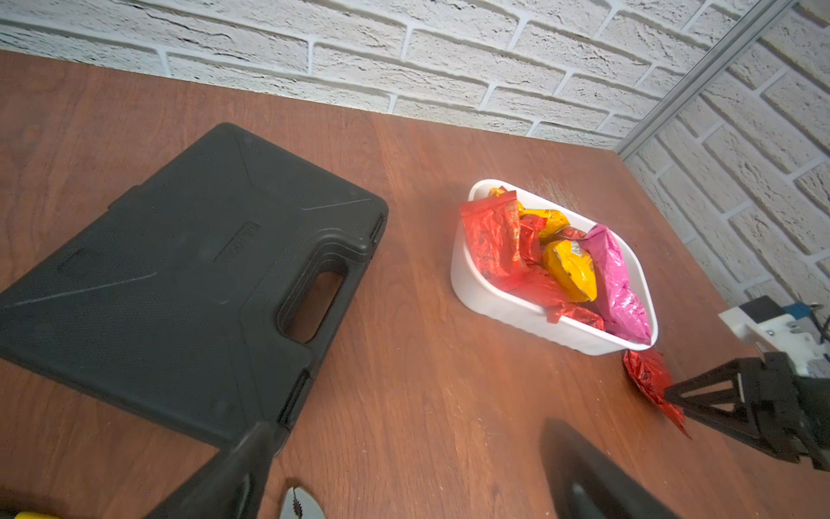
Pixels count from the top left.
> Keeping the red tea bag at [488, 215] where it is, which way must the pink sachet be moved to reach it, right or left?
Left
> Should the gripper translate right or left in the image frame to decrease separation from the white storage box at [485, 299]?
Right
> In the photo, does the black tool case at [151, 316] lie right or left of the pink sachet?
Left
